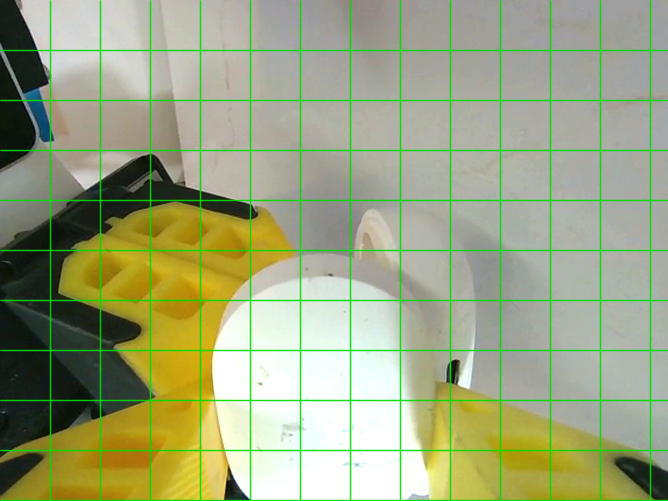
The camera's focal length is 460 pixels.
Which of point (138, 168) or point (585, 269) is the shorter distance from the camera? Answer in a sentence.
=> Point (585, 269) sits closer.
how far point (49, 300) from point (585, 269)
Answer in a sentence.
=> My estimate is 0.117 metres.
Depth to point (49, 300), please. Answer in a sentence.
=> It's about 0.097 metres away.
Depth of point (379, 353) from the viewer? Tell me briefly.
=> Depth: 0.075 metres.
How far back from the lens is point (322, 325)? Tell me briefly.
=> 0.074 metres or so.
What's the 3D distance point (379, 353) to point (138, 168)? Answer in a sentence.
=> The distance is about 0.123 metres.
